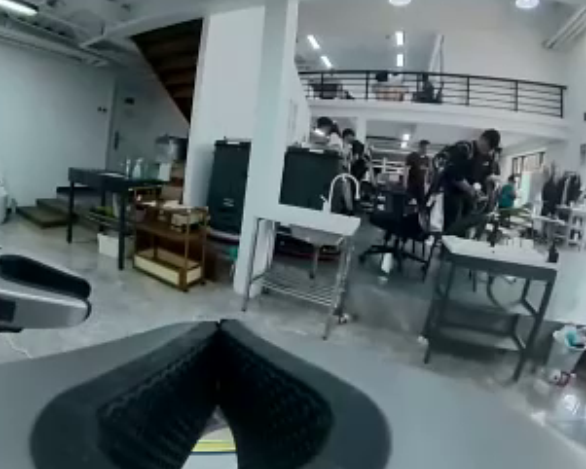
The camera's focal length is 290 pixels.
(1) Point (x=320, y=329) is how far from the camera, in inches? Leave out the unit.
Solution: 87.0
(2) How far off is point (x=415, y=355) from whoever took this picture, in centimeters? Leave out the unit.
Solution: 204.5
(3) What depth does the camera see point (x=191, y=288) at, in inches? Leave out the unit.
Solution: 95.3
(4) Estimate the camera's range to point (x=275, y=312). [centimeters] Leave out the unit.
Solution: 232.5
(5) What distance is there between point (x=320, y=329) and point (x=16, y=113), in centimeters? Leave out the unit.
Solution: 469.7
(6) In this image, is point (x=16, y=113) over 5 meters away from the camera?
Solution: No
